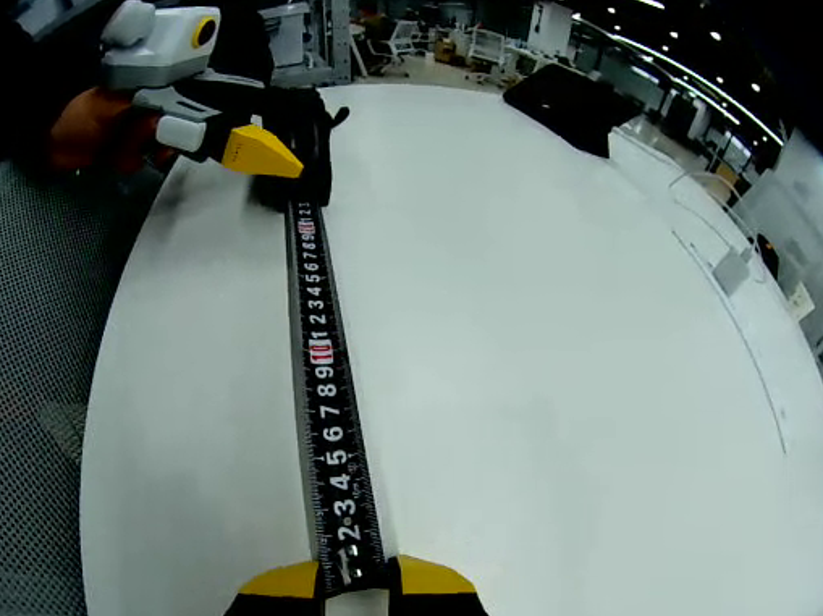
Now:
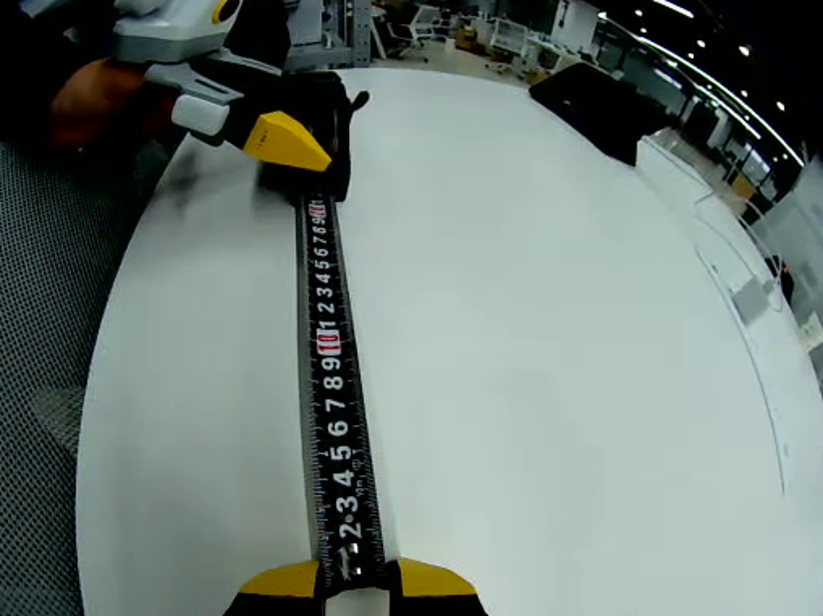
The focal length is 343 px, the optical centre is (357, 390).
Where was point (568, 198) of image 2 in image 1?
[547, 196]
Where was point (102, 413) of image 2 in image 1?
[105, 419]
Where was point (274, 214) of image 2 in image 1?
[264, 227]
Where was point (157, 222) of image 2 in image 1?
[154, 237]
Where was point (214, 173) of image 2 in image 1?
[205, 190]
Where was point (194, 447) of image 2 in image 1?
[196, 446]
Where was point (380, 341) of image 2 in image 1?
[371, 339]
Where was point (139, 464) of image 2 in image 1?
[143, 467]
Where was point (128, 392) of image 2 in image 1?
[130, 398]
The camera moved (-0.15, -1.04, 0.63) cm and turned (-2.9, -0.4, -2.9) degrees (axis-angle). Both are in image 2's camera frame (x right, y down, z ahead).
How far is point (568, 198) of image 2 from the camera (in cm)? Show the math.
Same point in image 1: (547, 196)
Lens distortion: too large to triangulate
Depth by eye ≈ 22.4 cm
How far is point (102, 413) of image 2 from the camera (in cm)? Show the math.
Same point in image 1: (105, 419)
Lens distortion: too large to triangulate
Depth by eye ≈ 14.4 cm
